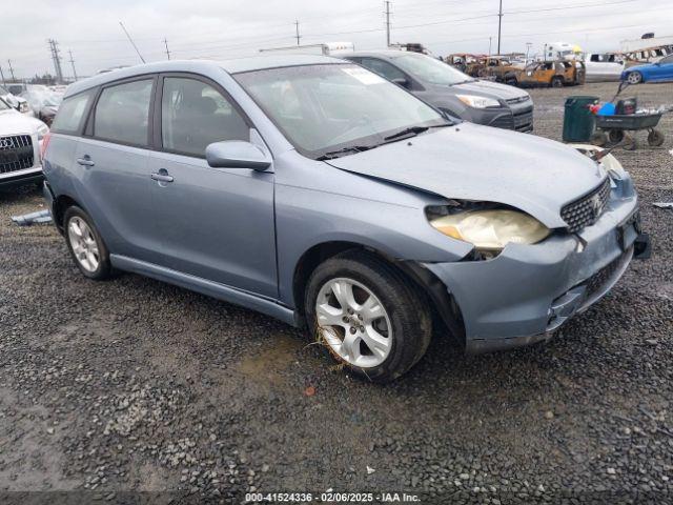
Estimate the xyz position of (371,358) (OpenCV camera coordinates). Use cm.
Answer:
(19, 57, 297)

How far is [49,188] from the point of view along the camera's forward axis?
15.6 feet

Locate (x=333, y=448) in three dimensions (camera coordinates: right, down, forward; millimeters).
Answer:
(-12, 917, 2576)

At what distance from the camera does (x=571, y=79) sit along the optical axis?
27.2m

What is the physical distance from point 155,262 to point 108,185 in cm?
67

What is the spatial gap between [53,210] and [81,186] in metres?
0.77

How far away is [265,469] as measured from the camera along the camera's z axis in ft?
8.14

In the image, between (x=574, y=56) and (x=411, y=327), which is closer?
(x=411, y=327)

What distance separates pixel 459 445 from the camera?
2.54 meters

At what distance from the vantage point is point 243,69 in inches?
138

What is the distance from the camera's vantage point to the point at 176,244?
3695 mm

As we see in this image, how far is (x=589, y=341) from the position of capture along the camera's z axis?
3.25m

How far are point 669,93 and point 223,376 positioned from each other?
72.6 ft

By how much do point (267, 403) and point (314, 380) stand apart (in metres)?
0.31

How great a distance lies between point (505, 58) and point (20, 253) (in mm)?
37754

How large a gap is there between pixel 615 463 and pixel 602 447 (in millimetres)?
102

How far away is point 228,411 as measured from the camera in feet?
9.48

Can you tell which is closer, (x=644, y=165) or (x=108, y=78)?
(x=108, y=78)

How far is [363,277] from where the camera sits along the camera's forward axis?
2.78 meters

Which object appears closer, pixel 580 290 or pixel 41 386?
pixel 580 290

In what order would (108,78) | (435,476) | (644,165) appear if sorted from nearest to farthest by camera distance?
1. (435,476)
2. (108,78)
3. (644,165)

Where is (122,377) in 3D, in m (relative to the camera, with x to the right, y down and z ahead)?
(-1.28, 0.74, 3.29)

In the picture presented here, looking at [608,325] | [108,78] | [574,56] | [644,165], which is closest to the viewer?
[608,325]
